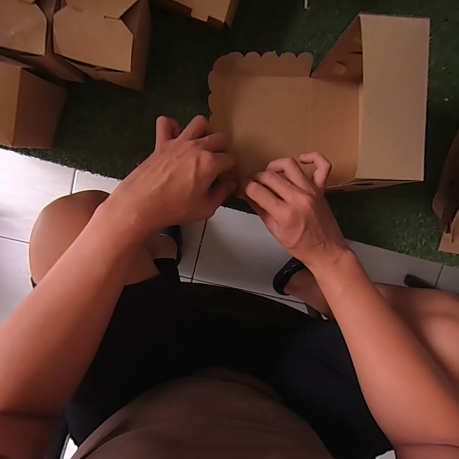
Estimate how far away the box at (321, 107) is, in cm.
32.8
